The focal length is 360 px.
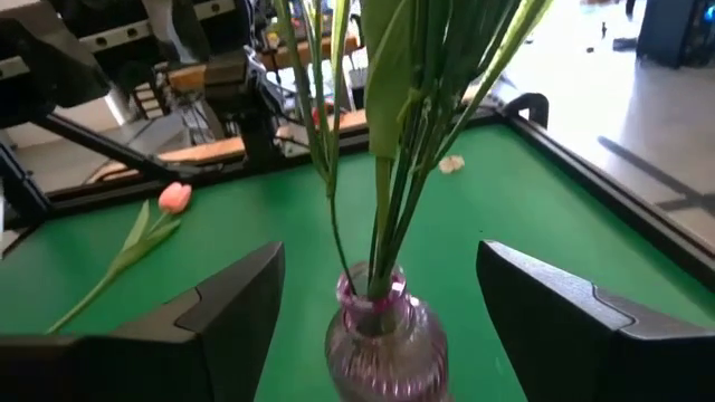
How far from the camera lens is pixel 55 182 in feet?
9.798

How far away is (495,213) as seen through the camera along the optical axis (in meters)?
0.379

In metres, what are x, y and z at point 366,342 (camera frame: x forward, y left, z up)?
(0.158, -0.005, -0.063)

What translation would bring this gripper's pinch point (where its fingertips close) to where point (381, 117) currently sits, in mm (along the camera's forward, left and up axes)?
(3, 2, 43)

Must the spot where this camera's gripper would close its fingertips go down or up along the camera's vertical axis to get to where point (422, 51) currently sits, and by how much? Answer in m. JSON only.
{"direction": "up", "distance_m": 0.057}

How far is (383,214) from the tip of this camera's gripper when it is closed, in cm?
2.2

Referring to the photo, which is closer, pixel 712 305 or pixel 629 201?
pixel 712 305

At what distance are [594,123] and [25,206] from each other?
8.742ft

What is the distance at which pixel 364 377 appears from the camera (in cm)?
15.8

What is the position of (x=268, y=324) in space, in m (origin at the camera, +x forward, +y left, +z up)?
(0.090, 0.022, -0.032)

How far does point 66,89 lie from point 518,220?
384mm

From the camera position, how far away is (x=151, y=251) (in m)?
0.439

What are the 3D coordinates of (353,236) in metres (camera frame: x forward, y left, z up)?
(0.391, 0.002, -0.041)

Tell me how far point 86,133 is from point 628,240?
0.664 metres

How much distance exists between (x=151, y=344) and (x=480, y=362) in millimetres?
250

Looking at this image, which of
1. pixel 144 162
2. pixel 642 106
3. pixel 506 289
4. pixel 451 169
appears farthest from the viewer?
pixel 642 106

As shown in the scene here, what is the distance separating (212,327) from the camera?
6.2 cm

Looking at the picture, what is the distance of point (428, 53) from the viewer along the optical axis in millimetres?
95

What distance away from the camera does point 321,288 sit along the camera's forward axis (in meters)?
0.336

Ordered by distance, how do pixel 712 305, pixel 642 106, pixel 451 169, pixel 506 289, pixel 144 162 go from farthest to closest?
pixel 642 106 → pixel 144 162 → pixel 451 169 → pixel 712 305 → pixel 506 289

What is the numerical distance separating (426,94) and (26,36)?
239mm

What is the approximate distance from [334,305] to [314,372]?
2.47 inches

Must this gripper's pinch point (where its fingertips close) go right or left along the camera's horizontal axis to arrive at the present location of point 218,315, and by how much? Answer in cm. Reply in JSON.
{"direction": "left", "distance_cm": 3.5}

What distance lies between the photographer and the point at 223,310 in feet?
0.216

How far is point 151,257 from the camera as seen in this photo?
430 mm

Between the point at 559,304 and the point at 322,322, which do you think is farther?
the point at 322,322

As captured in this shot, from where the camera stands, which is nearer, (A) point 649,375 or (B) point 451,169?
(A) point 649,375
